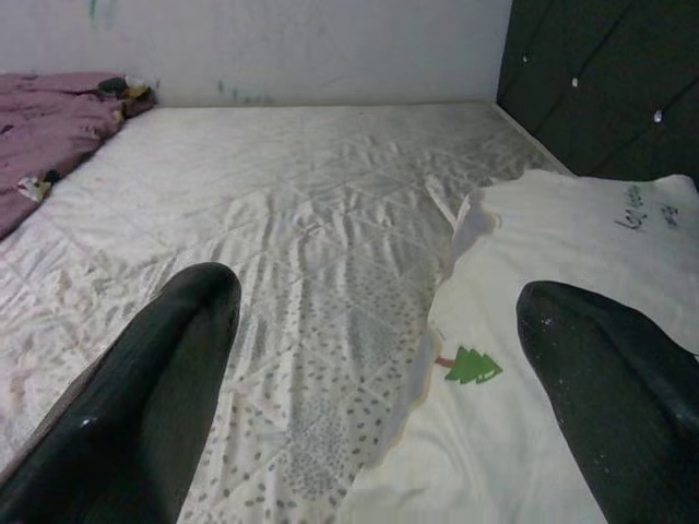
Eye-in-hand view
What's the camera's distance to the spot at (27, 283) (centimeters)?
67.0 centimeters
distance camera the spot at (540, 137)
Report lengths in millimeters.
1111 millimeters
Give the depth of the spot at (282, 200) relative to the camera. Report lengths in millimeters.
882 millimeters
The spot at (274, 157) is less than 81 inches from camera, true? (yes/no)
yes
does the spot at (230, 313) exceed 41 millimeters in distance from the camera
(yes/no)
yes
